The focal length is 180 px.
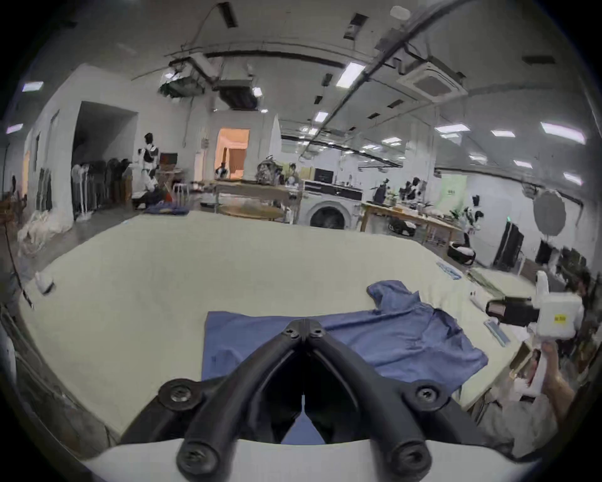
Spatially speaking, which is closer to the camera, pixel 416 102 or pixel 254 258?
pixel 254 258

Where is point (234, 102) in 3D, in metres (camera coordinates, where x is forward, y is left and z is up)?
(4.419, 2.205, 4.570)

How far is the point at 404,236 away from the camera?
4.162 metres

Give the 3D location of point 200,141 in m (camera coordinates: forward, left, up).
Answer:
(4.840, 3.433, 3.412)

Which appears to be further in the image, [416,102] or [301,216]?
[416,102]

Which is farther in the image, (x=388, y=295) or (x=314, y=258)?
(x=314, y=258)

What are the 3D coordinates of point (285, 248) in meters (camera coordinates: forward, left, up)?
(0.774, 0.069, -0.031)

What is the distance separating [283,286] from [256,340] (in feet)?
0.690

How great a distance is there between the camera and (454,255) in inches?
118.58

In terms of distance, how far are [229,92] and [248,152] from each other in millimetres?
2324

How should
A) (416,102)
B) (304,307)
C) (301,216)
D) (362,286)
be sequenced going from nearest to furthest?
(304,307)
(362,286)
(301,216)
(416,102)

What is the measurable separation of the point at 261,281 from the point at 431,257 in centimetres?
113.6

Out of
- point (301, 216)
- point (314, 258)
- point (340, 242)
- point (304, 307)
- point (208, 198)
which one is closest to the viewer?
point (304, 307)

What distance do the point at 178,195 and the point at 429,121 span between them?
9043mm

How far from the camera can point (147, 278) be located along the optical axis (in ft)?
1.223

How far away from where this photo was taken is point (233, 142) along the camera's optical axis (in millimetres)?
5599

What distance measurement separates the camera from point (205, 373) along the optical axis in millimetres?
219

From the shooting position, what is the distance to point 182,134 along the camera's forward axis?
14.655 feet

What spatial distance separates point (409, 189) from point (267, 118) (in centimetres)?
526.6

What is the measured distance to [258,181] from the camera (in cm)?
177.5

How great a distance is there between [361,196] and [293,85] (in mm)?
7767

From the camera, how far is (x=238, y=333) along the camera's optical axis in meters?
0.318

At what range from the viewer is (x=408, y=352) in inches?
12.64
